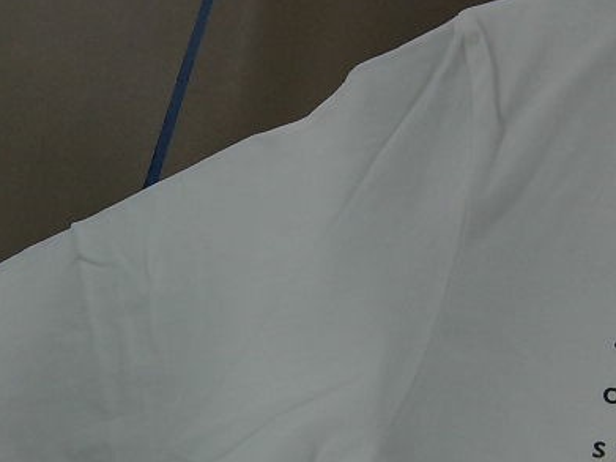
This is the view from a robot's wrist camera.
Which lies at the greater depth: the point at (240, 283) or the point at (522, 358)? Answer: the point at (240, 283)
What distance is the point at (593, 287) from the camera at? Measure in mm. Answer: 318 mm
Is the point at (404, 79) nearer to the point the photo was taken from than the point at (37, 89)? Answer: yes
What depth does the camera see the point at (126, 89) at? Measure in mm. Answer: 509 mm
What's the camera's distance to the point at (153, 435)? Measure in mm. Answer: 394 mm
